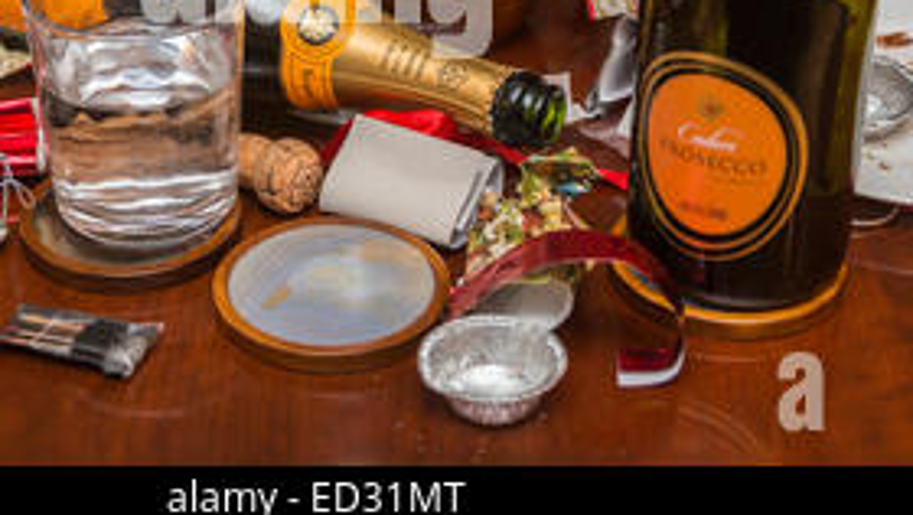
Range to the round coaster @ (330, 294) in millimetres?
Approx. 1071 millimetres
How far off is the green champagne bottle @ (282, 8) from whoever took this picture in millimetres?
Approx. 1220 millimetres
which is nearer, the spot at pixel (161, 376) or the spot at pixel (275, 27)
The spot at pixel (161, 376)
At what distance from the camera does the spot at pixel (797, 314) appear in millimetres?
Approx. 1052 millimetres
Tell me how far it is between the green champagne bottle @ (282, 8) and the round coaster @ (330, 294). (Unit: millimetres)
Approx. 194 millimetres
